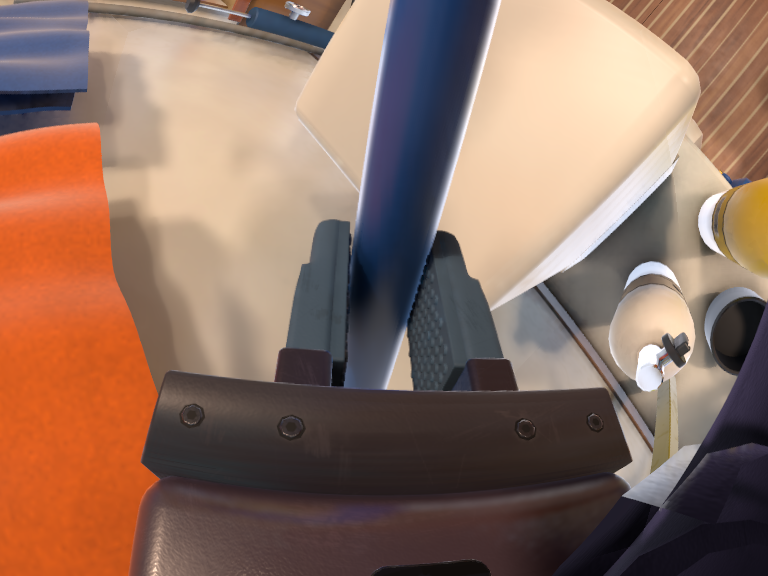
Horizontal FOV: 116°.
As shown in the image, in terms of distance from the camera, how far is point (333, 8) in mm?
1005

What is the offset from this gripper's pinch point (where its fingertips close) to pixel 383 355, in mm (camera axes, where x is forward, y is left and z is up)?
(8, -1, -32)

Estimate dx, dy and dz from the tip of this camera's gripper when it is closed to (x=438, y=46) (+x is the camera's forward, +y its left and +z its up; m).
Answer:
(-0.067, -0.012, 0.041)

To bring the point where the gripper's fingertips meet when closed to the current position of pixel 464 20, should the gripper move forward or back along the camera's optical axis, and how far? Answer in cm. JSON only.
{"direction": "back", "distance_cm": 7.0}

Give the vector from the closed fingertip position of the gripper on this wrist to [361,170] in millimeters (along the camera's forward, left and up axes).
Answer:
(189, 18, 96)

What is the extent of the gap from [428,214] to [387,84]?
0.04 meters

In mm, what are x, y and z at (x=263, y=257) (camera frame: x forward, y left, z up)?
(381, 126, 32)

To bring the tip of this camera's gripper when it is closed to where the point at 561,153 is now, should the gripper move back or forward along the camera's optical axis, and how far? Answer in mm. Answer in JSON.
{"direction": "forward", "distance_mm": 81}

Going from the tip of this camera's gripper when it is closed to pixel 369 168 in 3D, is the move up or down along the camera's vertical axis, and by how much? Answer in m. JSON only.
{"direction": "up", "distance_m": 0.023}

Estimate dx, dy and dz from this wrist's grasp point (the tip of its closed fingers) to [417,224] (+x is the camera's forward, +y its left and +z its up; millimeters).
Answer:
(-34, -10, 10)

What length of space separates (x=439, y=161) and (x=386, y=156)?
0.01 meters

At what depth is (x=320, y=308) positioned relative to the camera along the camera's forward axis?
0.09 meters

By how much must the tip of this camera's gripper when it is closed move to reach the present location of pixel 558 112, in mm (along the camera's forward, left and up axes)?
(75, -113, 106)

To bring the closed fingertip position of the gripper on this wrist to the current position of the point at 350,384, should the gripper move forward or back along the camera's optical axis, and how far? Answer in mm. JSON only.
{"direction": "forward", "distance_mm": 25}

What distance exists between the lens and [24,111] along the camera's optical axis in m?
0.23

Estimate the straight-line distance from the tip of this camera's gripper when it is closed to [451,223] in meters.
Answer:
0.16

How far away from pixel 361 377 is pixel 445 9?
12.8 cm

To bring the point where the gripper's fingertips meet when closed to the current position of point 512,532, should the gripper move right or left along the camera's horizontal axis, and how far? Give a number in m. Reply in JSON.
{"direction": "right", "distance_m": 0.022}

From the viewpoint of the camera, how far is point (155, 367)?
0.802 feet

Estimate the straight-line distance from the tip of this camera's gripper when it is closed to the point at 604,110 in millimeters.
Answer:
180
